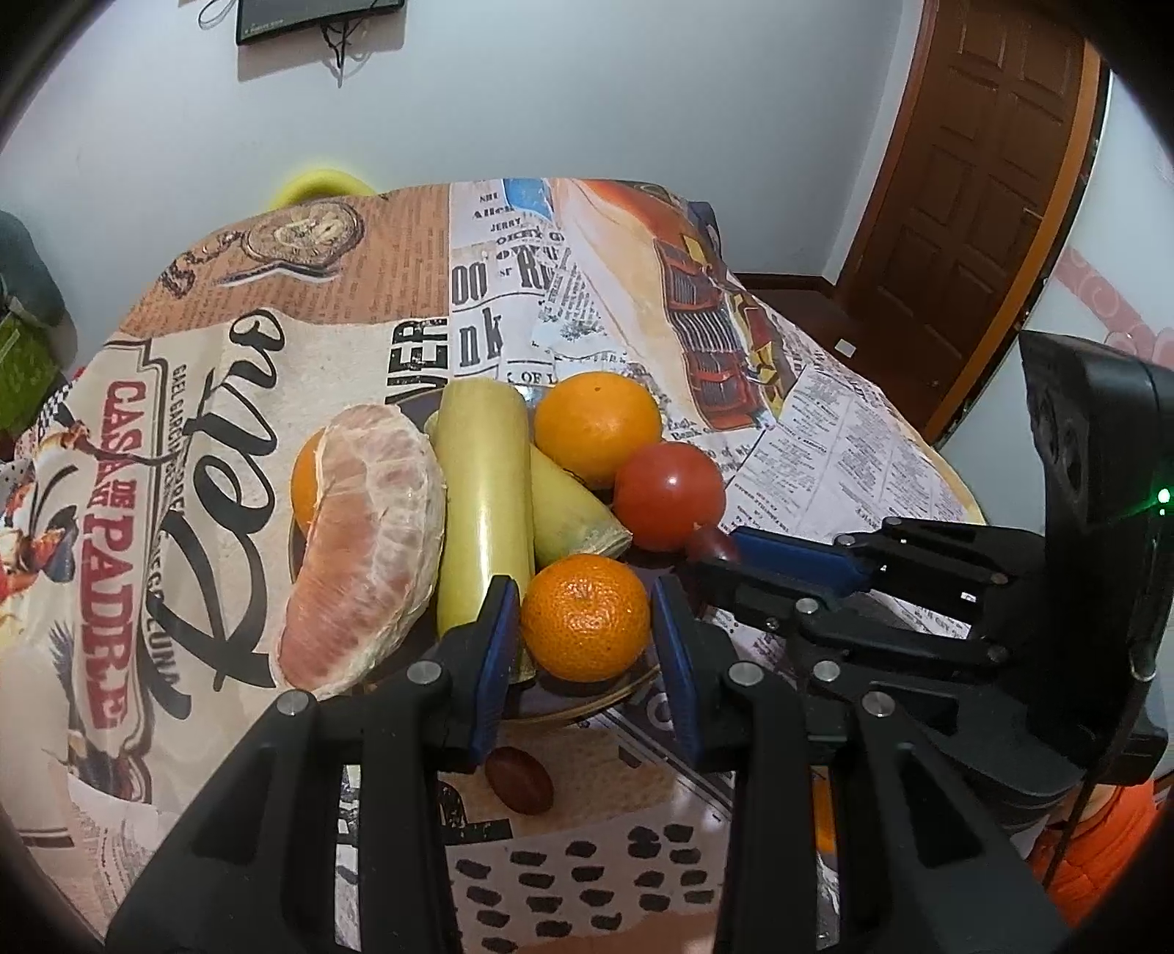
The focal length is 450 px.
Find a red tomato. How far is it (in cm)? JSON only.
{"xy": [668, 495], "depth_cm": 17.4}
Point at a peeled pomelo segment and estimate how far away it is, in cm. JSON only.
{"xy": [366, 547], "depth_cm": 12.4}
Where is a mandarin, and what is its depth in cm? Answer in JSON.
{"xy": [585, 618], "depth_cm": 11.2}
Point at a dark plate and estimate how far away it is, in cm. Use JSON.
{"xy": [587, 708], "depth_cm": 13.6}
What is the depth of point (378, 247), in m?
0.356
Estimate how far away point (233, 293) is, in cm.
26.7
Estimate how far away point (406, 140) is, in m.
0.841
